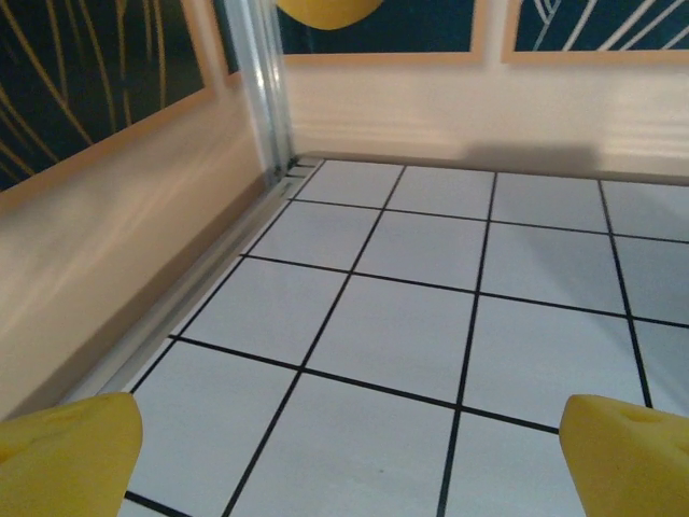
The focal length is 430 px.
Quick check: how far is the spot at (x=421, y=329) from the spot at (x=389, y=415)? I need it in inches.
Best guess: 2.8 in.
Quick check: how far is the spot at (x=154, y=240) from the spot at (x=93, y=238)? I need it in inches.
Best guess: 2.6 in.
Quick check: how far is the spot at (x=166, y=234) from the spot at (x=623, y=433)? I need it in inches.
Best guess: 16.1 in.
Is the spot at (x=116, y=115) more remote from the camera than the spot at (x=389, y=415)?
yes
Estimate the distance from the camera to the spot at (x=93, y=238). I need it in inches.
About 13.3 in.
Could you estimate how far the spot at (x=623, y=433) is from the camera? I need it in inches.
The depth is 2.9 in.
